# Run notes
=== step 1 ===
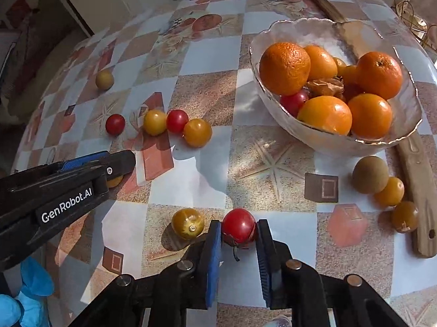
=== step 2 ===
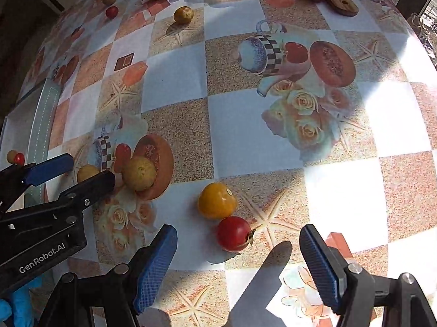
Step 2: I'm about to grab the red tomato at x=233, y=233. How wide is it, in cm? 2
